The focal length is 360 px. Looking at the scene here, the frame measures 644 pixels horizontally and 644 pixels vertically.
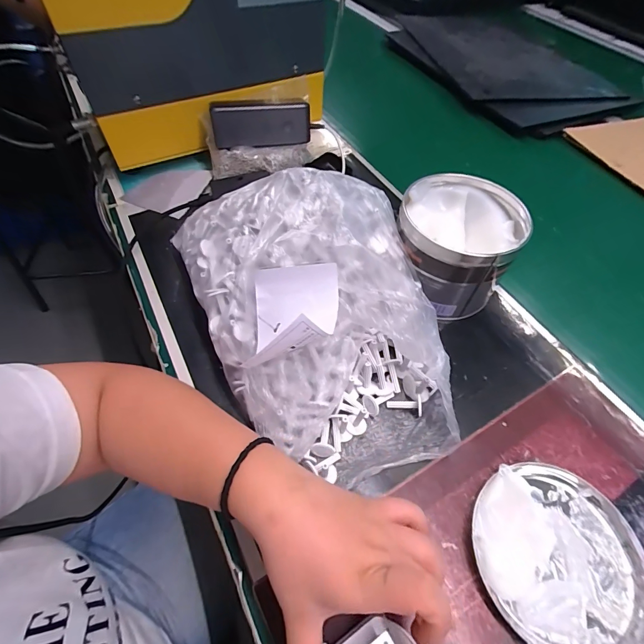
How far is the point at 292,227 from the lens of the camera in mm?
325

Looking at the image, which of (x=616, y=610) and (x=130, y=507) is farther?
(x=130, y=507)

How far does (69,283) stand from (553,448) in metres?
1.430

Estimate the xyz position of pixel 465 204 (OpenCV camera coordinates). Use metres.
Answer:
(0.163, -0.133, 0.407)

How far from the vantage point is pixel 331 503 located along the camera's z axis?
231 mm

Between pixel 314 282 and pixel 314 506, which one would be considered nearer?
pixel 314 506

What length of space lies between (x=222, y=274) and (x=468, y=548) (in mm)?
304

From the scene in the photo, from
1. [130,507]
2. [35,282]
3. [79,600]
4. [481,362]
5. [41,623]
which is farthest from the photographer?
[35,282]

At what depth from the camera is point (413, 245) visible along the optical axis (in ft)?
1.195

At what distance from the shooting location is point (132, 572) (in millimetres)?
383

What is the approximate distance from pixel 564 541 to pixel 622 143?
28.89 inches

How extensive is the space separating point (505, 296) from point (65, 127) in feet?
2.414

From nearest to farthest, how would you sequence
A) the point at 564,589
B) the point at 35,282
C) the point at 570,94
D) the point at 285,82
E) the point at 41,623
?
the point at 41,623
the point at 564,589
the point at 285,82
the point at 570,94
the point at 35,282

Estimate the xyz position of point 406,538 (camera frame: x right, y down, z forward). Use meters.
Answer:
(0.054, 0.138, 0.228)

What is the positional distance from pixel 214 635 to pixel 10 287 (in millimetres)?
1306

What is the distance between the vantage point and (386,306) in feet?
1.011

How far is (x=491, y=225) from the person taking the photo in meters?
0.392

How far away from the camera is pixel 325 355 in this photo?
328 mm

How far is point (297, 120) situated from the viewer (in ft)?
1.583

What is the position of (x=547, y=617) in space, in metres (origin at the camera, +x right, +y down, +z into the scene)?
(0.161, 0.211, 0.255)

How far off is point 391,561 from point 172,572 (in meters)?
0.305

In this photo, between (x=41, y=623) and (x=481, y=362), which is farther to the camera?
(x=481, y=362)

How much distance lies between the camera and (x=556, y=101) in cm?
71.4
